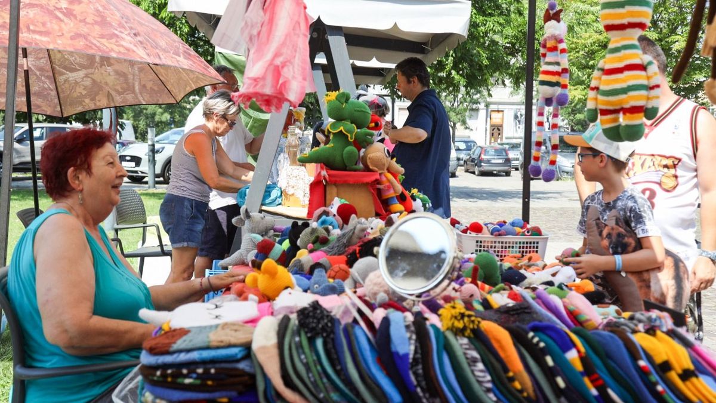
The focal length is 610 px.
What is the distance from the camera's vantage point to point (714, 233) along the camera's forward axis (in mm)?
2553

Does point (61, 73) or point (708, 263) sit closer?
point (708, 263)

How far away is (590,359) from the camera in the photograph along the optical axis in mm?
1298

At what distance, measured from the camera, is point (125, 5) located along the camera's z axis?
12.4ft

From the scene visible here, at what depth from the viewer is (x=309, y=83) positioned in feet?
10.4

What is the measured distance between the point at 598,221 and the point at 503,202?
13559mm

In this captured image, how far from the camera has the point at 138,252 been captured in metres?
5.23

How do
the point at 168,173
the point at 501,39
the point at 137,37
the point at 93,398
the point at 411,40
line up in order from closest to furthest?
the point at 93,398 → the point at 137,37 → the point at 411,40 → the point at 501,39 → the point at 168,173

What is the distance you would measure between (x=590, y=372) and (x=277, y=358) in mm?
655

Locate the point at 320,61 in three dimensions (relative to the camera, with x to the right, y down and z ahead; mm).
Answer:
(-412, -1526, 6637)

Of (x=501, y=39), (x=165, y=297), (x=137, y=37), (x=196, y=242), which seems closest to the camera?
(x=165, y=297)

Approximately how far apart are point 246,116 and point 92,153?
367 centimetres

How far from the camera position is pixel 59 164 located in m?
2.10

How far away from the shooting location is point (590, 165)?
2271 mm

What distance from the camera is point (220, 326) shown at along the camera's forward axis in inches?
52.2

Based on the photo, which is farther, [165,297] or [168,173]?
[168,173]

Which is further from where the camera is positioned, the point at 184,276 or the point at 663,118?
the point at 184,276

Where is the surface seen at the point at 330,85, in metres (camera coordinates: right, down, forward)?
(-0.35, -1.48, 7.78)

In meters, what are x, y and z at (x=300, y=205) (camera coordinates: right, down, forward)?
(-0.35, 0.03, 3.73)

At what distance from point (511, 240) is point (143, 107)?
44383 millimetres

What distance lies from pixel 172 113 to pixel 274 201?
48314 millimetres

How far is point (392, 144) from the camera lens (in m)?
4.42

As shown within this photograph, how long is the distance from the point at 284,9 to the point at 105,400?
168 cm
